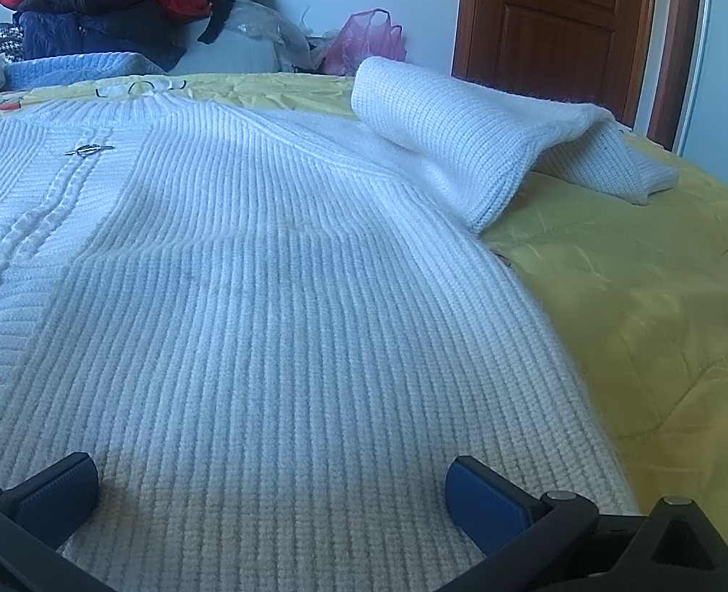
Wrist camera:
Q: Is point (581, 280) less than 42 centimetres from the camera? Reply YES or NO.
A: YES
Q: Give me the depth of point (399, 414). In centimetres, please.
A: ~16.5 centimetres
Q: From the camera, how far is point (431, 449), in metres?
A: ~0.154 metres
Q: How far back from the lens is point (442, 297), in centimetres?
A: ~21.9 centimetres
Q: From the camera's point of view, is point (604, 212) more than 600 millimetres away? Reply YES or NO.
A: NO
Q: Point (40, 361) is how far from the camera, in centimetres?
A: ~16.0 centimetres
